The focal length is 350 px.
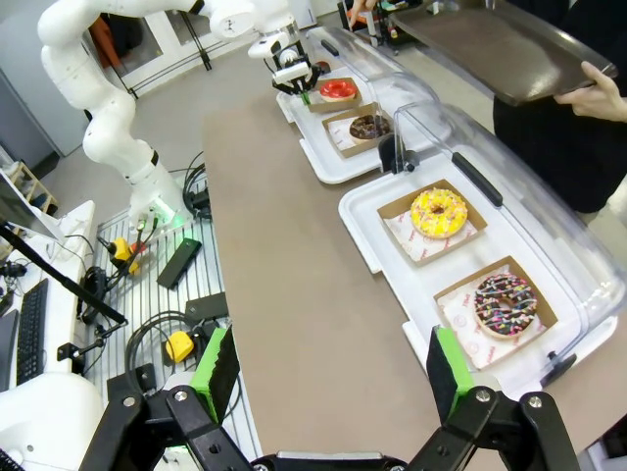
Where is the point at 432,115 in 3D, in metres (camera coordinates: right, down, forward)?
(0.188, -0.202, 0.518)

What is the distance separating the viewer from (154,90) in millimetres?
3766

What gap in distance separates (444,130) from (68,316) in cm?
102.9

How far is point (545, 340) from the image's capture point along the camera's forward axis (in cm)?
40.5

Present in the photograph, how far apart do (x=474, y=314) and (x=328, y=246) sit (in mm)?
279

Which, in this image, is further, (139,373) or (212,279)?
(212,279)

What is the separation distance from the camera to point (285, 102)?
92.3cm

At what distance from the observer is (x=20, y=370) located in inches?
28.28

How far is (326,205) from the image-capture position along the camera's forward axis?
0.687 meters

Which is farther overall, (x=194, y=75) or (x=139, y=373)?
(x=194, y=75)

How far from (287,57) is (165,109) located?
3151mm

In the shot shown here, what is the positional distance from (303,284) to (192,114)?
2923mm

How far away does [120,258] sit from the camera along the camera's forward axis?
894 millimetres

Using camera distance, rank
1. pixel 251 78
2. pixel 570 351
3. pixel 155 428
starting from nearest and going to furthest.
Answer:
pixel 155 428, pixel 570 351, pixel 251 78

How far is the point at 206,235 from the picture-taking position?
0.944 metres

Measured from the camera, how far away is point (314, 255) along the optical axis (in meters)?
0.626

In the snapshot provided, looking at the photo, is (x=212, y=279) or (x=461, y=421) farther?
(x=212, y=279)

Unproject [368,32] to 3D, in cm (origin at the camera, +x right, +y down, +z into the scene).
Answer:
(51.4, -198.1, 292.6)

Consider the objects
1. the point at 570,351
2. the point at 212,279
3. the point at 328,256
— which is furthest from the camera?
the point at 212,279

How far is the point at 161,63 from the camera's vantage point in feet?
11.957

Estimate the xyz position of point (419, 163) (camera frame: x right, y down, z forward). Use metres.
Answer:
(0.203, -0.153, 0.653)

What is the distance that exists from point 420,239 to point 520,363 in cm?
26.0

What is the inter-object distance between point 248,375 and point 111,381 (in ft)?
1.523
